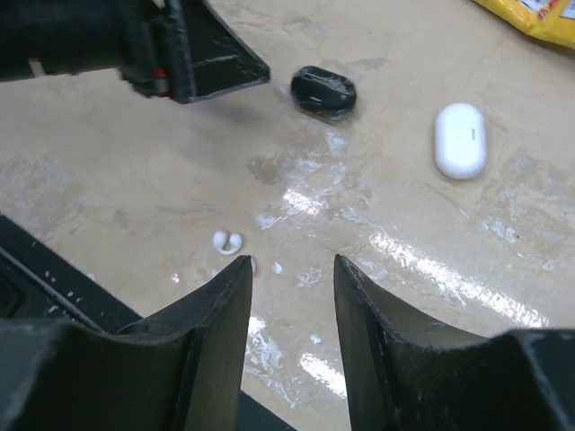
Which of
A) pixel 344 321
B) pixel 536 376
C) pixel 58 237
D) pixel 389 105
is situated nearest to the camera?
pixel 536 376

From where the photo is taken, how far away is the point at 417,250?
0.981 feet

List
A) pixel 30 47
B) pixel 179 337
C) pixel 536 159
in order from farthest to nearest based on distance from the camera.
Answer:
pixel 536 159
pixel 30 47
pixel 179 337

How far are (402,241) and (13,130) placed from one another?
0.487m

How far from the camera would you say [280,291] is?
318mm

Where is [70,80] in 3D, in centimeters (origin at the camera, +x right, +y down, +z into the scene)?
(-28.1, -17.6, 43.8)

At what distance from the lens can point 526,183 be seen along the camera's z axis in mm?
291

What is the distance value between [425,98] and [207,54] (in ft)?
0.657

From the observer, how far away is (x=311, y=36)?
1.218 ft

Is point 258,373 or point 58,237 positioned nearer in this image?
point 258,373

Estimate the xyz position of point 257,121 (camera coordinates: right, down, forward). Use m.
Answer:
(-0.038, -0.102, 0.362)

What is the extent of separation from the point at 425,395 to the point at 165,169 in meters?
0.366

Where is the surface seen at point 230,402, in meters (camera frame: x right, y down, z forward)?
(-0.019, 0.053, 0.102)

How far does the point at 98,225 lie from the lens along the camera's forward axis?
378 mm

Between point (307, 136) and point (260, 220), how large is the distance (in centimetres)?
9.4

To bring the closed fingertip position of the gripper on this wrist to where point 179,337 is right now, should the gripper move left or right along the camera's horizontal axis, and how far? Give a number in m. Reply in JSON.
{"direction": "left", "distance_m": 0.019}

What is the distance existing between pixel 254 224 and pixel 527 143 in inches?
9.85

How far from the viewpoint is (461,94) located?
0.321m

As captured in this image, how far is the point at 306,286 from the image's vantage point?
12.33 inches

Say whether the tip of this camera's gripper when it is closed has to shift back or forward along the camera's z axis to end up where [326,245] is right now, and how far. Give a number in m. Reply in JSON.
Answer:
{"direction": "forward", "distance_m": 0.168}

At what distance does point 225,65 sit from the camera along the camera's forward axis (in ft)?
0.836

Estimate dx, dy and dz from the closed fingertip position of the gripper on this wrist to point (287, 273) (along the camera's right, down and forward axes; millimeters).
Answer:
(-5, 29, 170)

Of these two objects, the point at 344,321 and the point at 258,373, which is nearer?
the point at 344,321

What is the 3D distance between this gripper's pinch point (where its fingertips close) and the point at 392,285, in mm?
174

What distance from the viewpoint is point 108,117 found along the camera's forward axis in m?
0.410

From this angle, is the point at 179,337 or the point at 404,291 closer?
the point at 179,337

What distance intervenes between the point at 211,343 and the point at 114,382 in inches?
1.40
